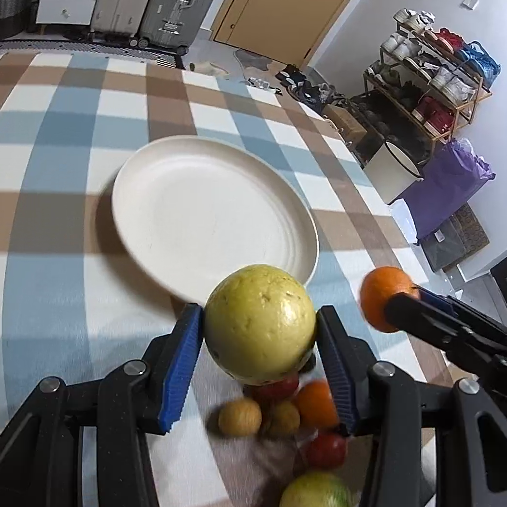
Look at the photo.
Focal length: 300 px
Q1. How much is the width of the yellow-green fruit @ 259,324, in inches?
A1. 1.9 inches.

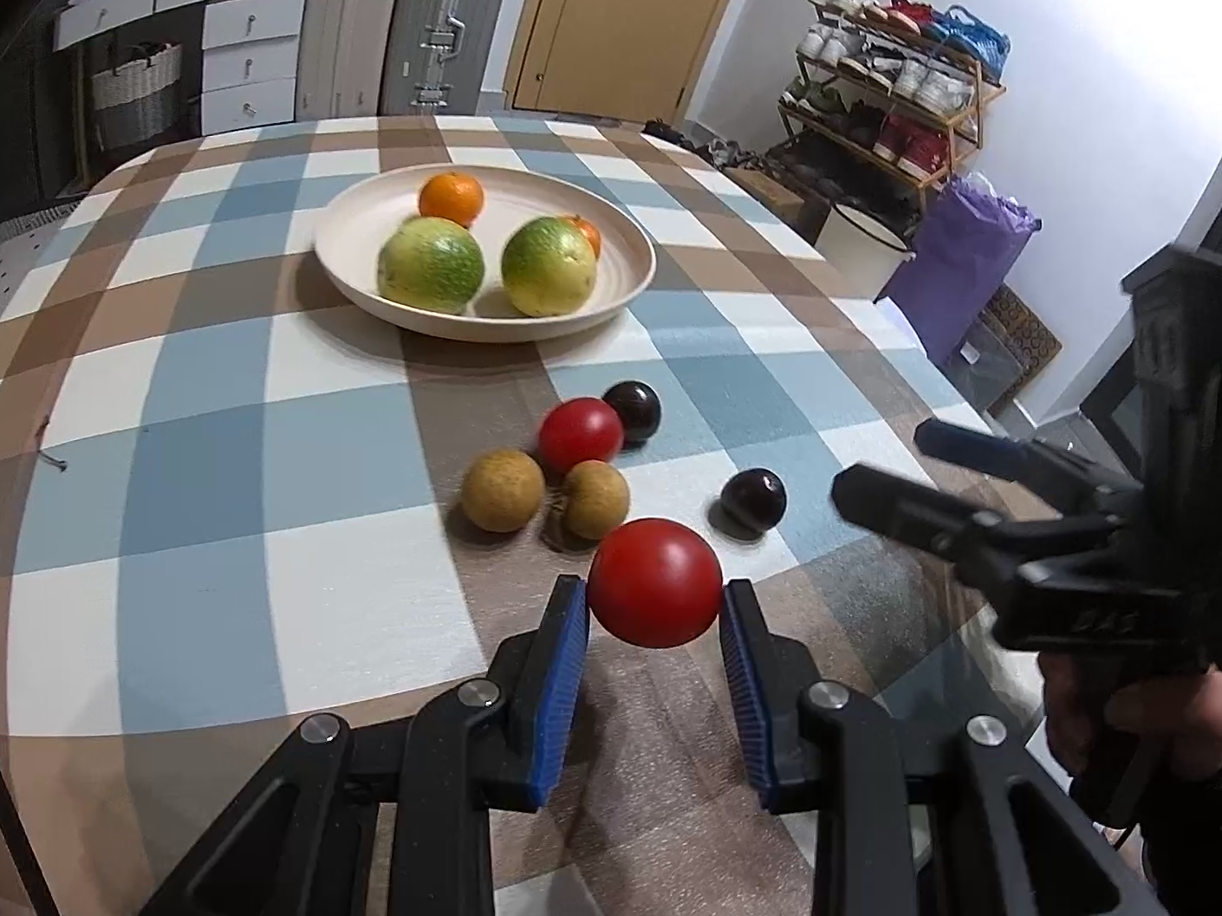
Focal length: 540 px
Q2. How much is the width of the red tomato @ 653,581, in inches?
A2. 1.2 inches.

